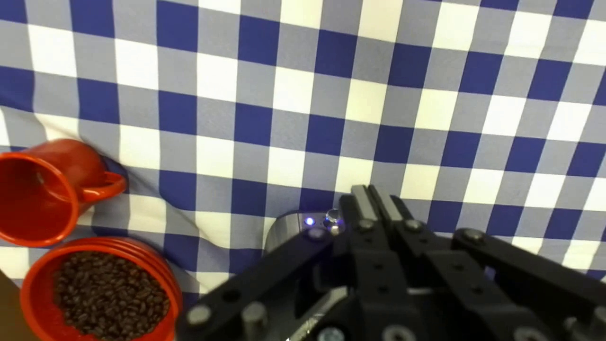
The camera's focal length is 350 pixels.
- distance from the spot at (59, 215) to the beans @ (111, 293) (cm): 10.7
- the beans @ (111, 293) distance from lens (cm): 40.3
- nearest to cam (the spot at (432, 202)|the spot at (59, 215)): spot at (59, 215)
